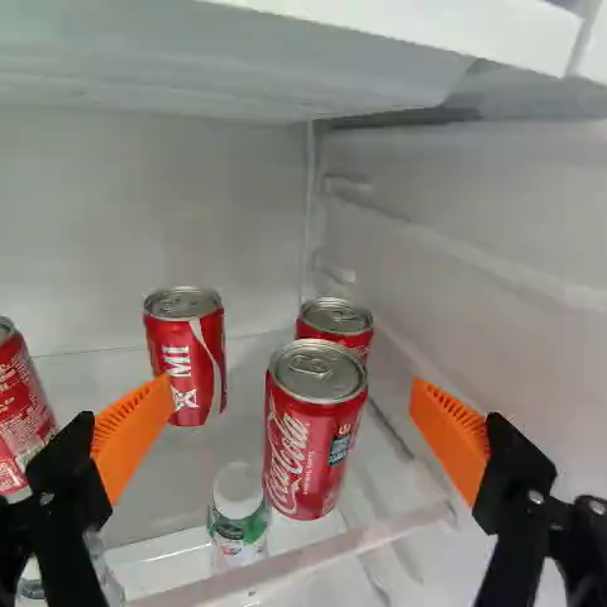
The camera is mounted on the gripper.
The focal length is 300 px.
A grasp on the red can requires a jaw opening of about 5.0 cm.
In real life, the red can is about 11.1 cm long.
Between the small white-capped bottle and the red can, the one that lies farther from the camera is the small white-capped bottle.
